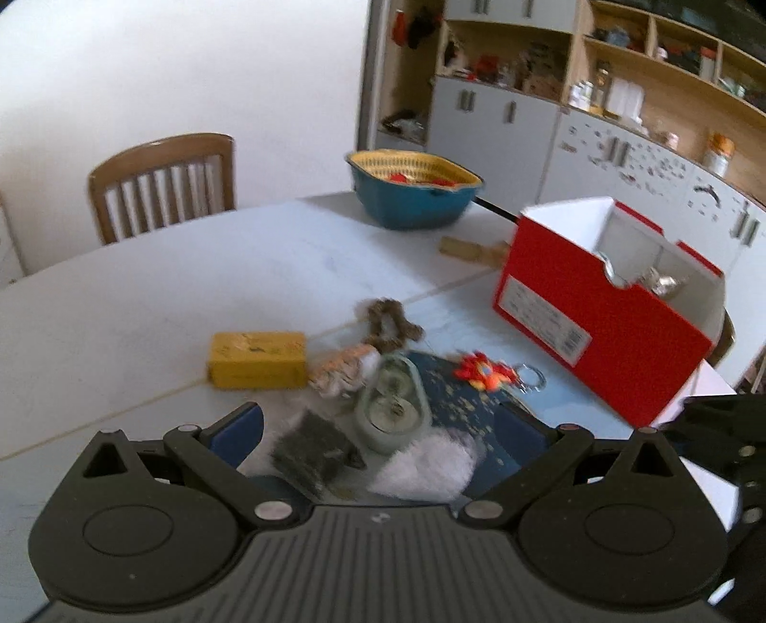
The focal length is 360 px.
teleop here, will the yellow box at (243, 360) fit between the pads at 5.3 cm open?
Answer: yes
